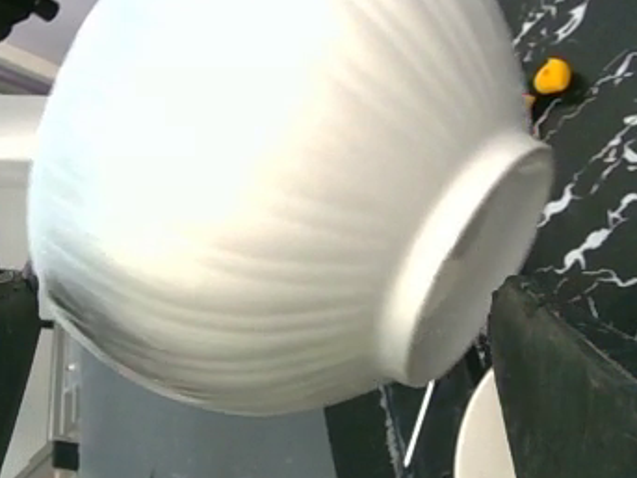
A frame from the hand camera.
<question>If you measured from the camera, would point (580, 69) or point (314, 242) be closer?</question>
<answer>Point (314, 242)</answer>
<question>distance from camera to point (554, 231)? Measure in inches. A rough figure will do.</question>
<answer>Roughly 17 in</answer>
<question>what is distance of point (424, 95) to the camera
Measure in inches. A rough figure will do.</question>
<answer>Roughly 5 in</answer>
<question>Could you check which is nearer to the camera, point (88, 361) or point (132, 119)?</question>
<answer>Point (132, 119)</answer>
